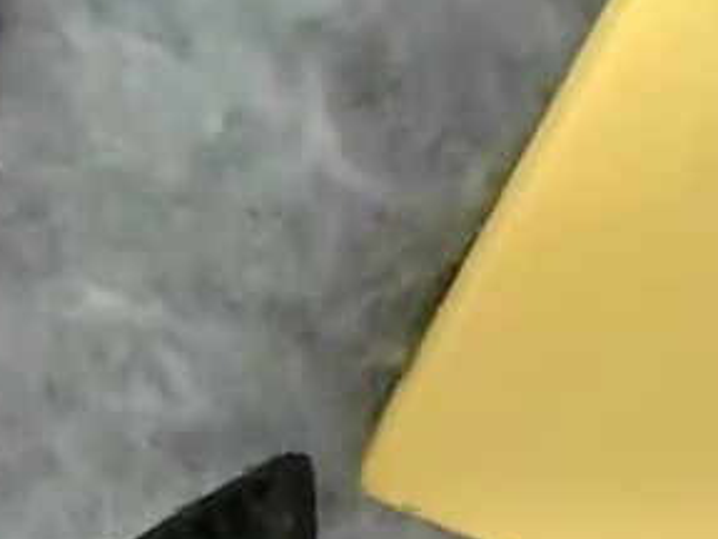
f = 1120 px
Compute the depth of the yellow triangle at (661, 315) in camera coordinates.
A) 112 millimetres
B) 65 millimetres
A
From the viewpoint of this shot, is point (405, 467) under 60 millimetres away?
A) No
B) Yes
A
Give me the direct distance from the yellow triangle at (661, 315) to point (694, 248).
8 millimetres.
